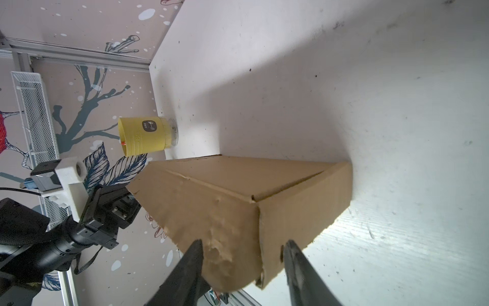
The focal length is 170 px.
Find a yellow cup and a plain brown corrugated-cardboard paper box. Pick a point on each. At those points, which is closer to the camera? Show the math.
Yellow cup: pixel (146, 134), depth: about 52.9 cm
Plain brown corrugated-cardboard paper box: pixel (245, 204), depth: about 11.1 cm
Compare the depths: 11.1 < 52.9
Closer: plain brown corrugated-cardboard paper box
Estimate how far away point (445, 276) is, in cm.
16.4
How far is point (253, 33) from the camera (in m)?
0.288
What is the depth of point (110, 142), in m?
0.679
